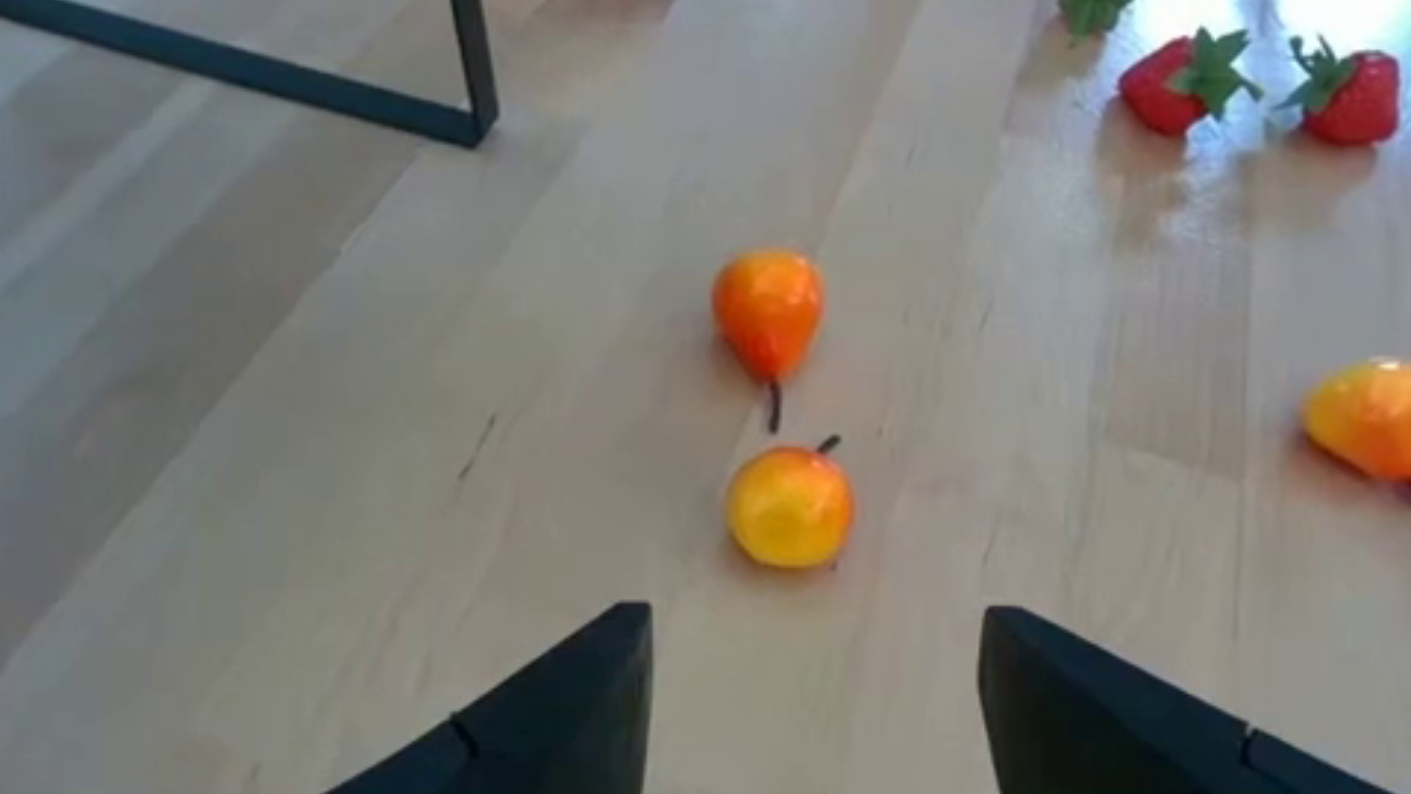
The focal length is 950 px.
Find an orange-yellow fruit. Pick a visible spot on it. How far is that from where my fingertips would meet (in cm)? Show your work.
Where the fingertips would meet: at (813, 647), depth ≈ 11.0 cm
Orange-yellow fruit: at (1368, 407), depth ≈ 26.2 cm
Ahead = object depth − fingertip depth = 26.2 − 11.0 = 15.2 cm
Right of the fingertips ≈ 16.9 cm
Down from the fingertips ≈ -3.9 cm
Distance = √(ahead² + right² + down²) = √(15.2² + 16.9² + (-3.9)²) = 23.1 cm
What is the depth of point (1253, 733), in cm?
7.4
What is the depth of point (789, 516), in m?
0.231
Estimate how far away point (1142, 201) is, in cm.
33.8
